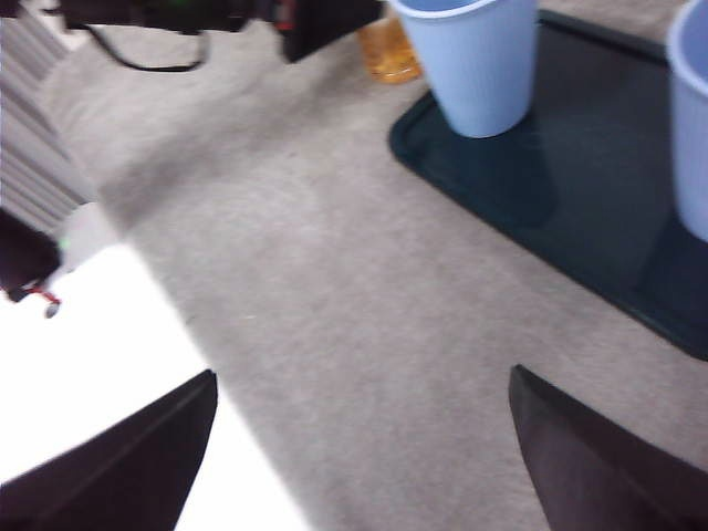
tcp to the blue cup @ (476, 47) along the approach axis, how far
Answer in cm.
19.7 cm
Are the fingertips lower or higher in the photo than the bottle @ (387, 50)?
lower
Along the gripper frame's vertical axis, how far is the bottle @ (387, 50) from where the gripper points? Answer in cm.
up by 8.7 cm
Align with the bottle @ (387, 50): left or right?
right
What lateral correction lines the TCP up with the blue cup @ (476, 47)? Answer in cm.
right by 6.2 cm
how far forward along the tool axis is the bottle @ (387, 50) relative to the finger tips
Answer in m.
0.338 m
